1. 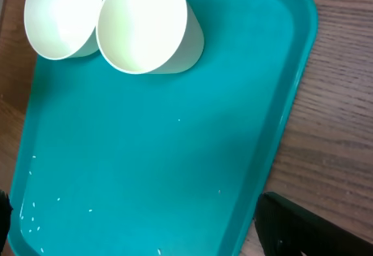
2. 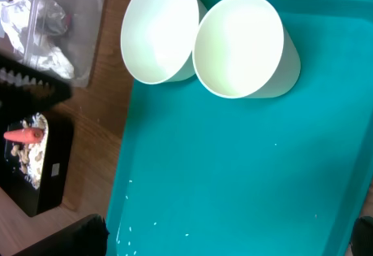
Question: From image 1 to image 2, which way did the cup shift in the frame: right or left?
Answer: right

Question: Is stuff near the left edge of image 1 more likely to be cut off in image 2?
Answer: no

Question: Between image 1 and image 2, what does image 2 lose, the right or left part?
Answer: right

